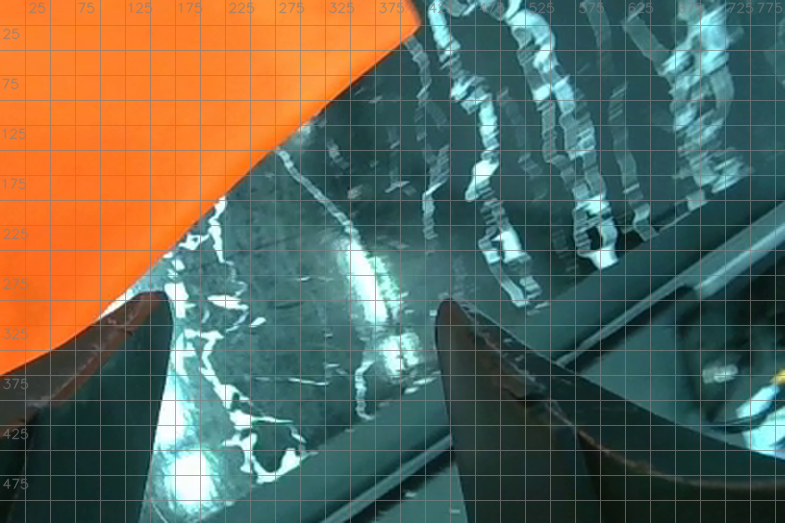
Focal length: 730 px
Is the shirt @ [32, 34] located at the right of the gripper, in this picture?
no
